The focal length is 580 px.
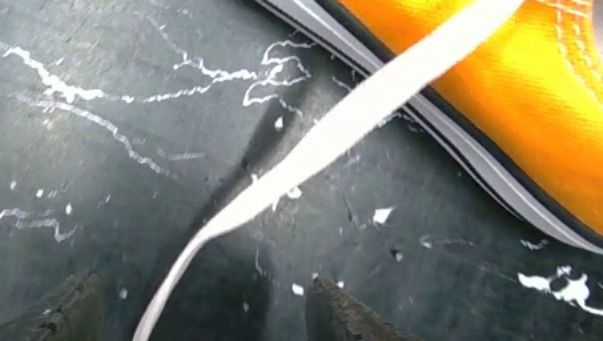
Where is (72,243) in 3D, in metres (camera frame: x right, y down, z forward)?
(-0.066, 0.021, 0.157)

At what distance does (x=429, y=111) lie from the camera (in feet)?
0.549

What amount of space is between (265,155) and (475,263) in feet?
0.254

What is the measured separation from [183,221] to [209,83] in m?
0.041

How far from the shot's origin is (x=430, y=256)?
18.9 cm

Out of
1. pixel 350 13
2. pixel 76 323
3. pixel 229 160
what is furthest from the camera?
pixel 229 160

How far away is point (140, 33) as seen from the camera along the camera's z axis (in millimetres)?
161

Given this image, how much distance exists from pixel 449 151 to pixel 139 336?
108 mm

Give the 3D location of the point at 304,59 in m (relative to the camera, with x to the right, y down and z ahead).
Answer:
(0.000, -0.032, 0.175)

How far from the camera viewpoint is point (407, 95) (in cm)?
12.9

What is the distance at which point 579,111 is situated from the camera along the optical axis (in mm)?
145

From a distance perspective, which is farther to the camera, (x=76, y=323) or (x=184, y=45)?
(x=184, y=45)

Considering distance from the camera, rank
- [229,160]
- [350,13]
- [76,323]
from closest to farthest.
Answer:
1. [76,323]
2. [350,13]
3. [229,160]

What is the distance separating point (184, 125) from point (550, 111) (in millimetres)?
94

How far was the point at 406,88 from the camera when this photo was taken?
0.420 ft

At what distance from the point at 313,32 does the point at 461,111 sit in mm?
45

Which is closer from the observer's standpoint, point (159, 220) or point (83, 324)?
point (83, 324)

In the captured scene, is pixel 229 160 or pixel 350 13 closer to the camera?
pixel 350 13

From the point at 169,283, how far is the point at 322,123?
0.065 metres

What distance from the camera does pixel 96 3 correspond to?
6.20 inches

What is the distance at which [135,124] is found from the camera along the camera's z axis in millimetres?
161

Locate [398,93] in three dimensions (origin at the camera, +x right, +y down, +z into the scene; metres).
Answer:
(0.020, -0.016, 0.129)

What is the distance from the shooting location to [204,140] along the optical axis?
0.548 feet
